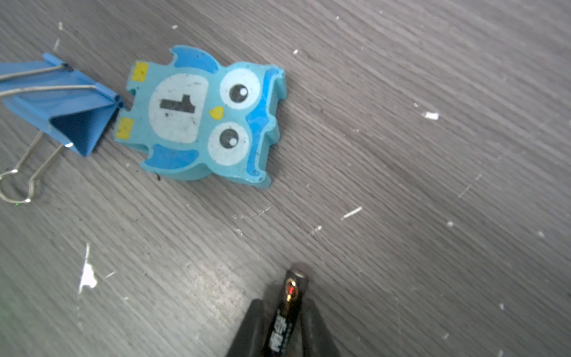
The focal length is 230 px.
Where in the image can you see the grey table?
(465, 80)

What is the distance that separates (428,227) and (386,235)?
0.019m

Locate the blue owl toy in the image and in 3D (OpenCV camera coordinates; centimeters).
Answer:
(202, 116), at (-3.6, -2.5, 9.7)

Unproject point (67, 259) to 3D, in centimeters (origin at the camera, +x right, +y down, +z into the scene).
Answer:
(-10.7, 3.7, 11.0)

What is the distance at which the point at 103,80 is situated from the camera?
12.3cm

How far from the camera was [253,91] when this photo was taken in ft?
0.318

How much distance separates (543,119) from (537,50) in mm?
33

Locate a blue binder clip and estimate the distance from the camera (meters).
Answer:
[65,105], 0.100 meters

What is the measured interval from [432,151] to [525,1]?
8.7 cm

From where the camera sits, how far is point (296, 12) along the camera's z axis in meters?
0.122

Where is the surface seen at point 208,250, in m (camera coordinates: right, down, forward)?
(-0.036, 0.031, 0.106)

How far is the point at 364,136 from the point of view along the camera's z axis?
0.359ft

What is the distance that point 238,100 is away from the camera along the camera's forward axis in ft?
0.317

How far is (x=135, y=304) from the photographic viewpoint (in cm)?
10.5

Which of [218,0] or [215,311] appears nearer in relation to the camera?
[215,311]

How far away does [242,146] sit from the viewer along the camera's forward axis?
0.307 ft

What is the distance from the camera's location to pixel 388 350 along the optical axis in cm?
9.5

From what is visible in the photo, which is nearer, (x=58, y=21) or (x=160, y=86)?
(x=160, y=86)

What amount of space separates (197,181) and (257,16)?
88 mm
